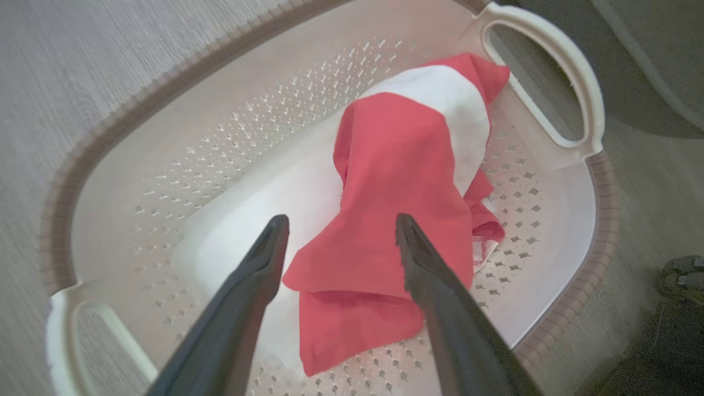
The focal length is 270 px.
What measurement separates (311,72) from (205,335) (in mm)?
177

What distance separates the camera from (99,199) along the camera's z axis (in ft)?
0.458

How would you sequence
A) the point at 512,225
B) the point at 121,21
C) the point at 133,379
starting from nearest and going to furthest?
the point at 512,225
the point at 133,379
the point at 121,21

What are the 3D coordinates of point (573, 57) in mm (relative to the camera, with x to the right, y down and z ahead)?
(125, -74, 144)

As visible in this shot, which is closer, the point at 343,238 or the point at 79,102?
the point at 343,238

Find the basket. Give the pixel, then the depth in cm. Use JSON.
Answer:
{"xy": [165, 94], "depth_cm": 13.6}

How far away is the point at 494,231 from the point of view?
0.233 metres

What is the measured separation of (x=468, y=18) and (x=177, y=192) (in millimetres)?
232

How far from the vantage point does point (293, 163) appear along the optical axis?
0.804 ft

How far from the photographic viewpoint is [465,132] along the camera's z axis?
0.158m

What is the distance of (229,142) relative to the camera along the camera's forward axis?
19.4 cm

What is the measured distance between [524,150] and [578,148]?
3.6cm

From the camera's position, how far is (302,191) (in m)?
0.244

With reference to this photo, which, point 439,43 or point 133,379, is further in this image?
point 133,379

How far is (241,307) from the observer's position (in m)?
0.068

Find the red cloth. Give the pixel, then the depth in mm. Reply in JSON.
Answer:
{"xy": [401, 165], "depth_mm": 138}

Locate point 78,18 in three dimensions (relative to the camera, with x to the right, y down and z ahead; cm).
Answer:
(-31.3, -19.8, 29.0)

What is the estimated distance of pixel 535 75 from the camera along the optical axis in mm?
357

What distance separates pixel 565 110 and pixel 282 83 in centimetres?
38.6
